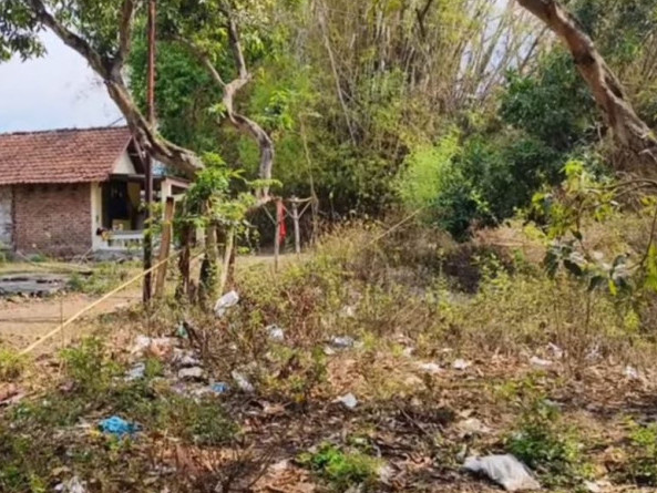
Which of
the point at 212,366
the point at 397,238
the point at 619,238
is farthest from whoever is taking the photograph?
the point at 397,238

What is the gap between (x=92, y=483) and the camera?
9.82 ft

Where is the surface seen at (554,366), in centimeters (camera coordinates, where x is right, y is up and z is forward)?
(163, -86, 516)

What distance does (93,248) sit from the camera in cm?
1852

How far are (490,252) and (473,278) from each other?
2.64 ft

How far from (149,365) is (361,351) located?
153 cm

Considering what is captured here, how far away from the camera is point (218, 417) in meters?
3.75

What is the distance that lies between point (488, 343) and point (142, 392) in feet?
9.01

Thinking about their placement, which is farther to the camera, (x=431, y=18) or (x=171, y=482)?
(x=431, y=18)

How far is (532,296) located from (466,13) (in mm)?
11457

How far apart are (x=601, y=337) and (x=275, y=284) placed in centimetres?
297

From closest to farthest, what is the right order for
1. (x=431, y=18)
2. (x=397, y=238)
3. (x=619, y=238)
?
(x=619, y=238)
(x=397, y=238)
(x=431, y=18)

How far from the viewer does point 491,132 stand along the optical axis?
586 inches

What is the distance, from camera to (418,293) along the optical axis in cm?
785

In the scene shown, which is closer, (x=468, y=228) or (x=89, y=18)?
(x=89, y=18)

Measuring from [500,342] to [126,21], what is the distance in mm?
5338

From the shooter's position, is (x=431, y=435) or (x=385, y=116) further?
(x=385, y=116)

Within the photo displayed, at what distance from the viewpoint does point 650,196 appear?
4.49 m

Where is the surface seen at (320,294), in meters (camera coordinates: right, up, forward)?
(-0.07, -0.45, 6.67)

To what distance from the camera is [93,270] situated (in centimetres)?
1262

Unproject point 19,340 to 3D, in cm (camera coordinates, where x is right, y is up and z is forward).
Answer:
(-287, -87, 660)

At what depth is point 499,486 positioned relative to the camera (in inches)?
123

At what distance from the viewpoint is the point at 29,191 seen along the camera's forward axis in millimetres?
18888
